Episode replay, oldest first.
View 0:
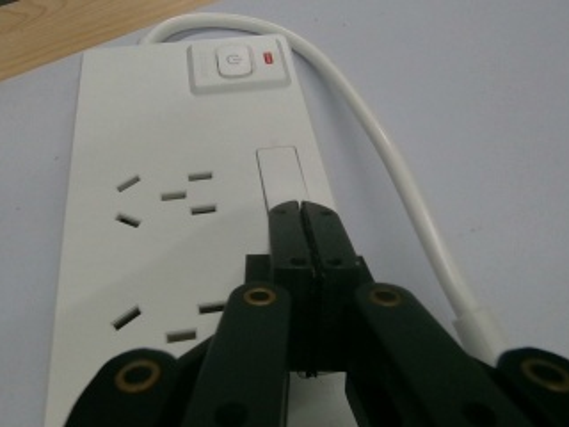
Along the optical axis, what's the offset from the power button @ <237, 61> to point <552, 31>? Roughly 3 inches
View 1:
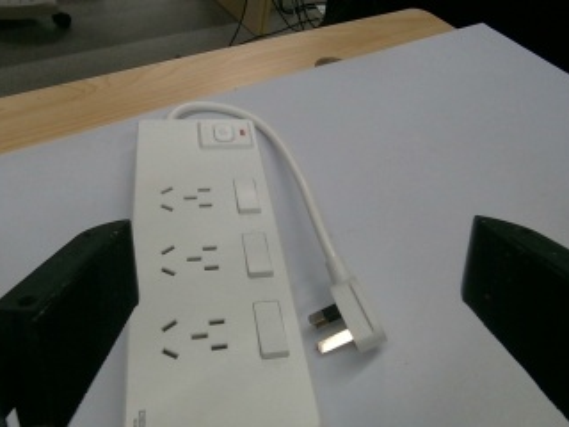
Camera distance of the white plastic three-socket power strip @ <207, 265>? Roughly 8 inches
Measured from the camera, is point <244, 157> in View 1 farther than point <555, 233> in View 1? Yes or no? No
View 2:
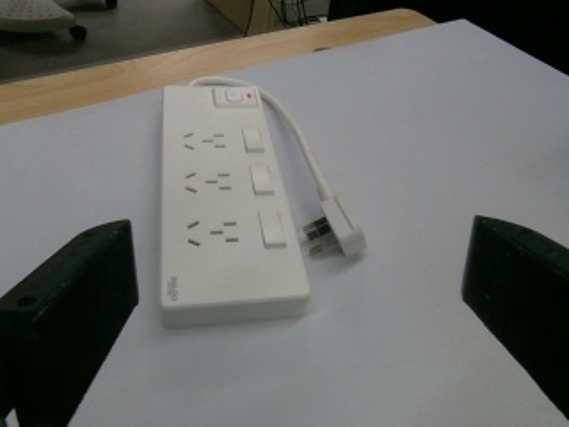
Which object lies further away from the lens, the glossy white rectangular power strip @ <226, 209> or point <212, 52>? Point <212, 52>
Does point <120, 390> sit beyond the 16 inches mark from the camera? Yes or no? No
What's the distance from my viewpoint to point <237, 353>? Roughly 9 inches
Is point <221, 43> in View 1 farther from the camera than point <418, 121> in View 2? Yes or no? Yes
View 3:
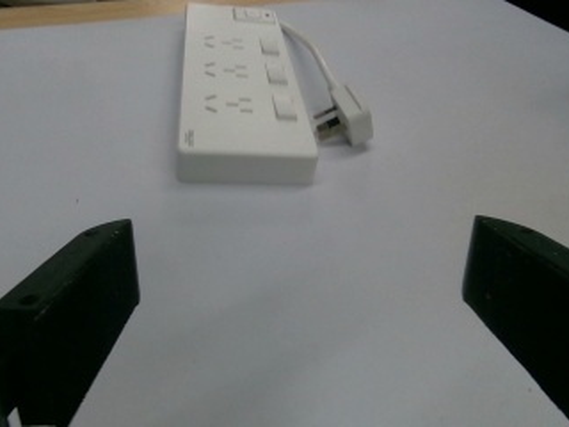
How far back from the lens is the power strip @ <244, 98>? Roughly 10 inches
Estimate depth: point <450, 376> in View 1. Roughly 9 inches
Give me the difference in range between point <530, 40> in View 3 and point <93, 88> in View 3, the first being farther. Roughly 9 inches
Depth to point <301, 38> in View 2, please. Roughly 21 inches
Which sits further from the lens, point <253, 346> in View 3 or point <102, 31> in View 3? Point <102, 31> in View 3
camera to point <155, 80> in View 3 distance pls Roughly 12 inches
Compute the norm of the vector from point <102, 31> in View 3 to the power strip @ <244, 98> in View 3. Roughly 7 inches
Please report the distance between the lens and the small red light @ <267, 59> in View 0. Roughly 6 inches
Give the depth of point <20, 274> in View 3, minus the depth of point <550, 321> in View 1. 4 inches
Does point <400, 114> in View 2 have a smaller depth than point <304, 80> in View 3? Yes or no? No
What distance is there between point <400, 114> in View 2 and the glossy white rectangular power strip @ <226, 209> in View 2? Roughly 10 inches
